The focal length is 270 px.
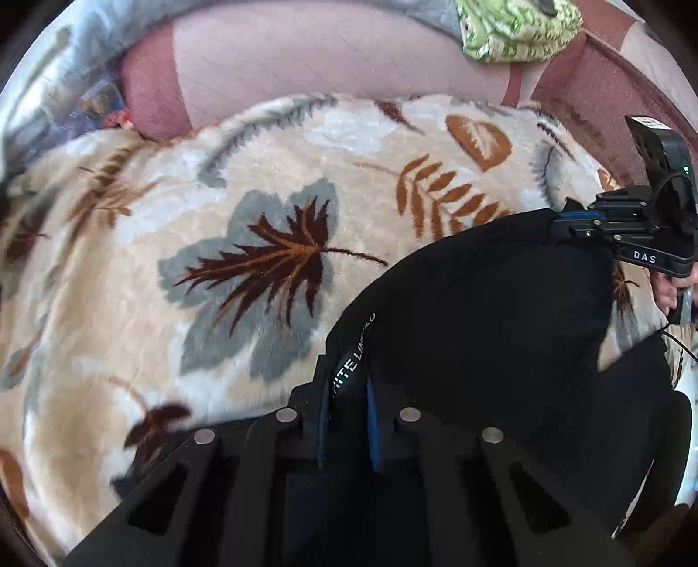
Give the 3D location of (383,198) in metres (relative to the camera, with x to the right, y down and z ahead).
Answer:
(0.030, -0.077, 0.210)

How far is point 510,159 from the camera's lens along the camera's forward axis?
0.281 m

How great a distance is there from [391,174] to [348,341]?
163 millimetres

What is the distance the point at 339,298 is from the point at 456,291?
7.4 centimetres

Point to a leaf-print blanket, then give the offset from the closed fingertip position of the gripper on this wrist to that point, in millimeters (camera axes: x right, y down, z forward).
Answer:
[183,244], offset (-124, -71, 43)

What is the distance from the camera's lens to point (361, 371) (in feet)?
0.433

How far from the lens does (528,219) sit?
8.08 inches

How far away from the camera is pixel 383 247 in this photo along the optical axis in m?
0.187

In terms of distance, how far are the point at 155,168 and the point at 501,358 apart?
36.4cm

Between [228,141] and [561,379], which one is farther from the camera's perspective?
[228,141]

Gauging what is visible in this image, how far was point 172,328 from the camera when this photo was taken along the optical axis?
0.143m

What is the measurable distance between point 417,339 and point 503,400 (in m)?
0.065

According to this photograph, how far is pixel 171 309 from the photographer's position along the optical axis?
149 mm

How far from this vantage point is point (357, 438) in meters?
0.121

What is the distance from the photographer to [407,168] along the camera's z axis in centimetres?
23.3

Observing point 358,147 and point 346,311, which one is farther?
point 358,147

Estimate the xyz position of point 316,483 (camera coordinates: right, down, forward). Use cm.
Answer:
(-1.6, 9.5, 10.9)
